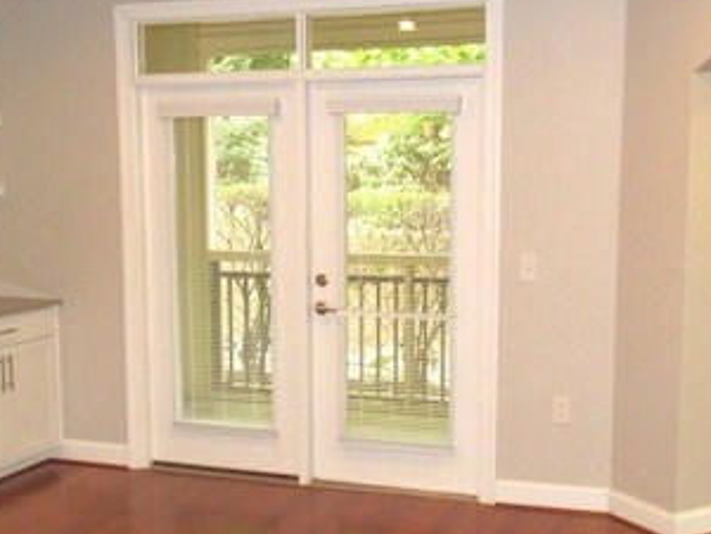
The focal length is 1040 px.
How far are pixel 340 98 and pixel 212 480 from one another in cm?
202

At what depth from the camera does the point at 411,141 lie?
193 inches

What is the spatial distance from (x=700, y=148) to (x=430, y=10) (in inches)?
55.3

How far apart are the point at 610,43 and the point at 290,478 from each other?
2576mm

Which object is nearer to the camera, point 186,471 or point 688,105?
point 688,105

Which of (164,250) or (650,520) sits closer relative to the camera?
(650,520)

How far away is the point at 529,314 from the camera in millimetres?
4736

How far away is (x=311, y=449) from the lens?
520 cm

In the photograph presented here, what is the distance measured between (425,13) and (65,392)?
8.96ft

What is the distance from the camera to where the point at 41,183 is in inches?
217

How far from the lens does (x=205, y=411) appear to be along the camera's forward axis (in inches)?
213

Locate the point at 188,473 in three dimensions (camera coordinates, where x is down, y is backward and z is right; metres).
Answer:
(1.08, -5.38, -0.87)

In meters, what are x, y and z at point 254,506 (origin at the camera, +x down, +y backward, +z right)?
(1.13, -4.87, -0.48)

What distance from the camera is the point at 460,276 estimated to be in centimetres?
487

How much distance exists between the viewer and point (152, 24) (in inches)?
209

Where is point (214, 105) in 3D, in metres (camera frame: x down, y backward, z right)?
(-0.79, -5.20, -0.70)

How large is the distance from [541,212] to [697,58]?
0.94m

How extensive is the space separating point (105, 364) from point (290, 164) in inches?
58.1

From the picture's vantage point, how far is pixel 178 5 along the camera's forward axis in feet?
17.1

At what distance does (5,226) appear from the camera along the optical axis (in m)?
5.59
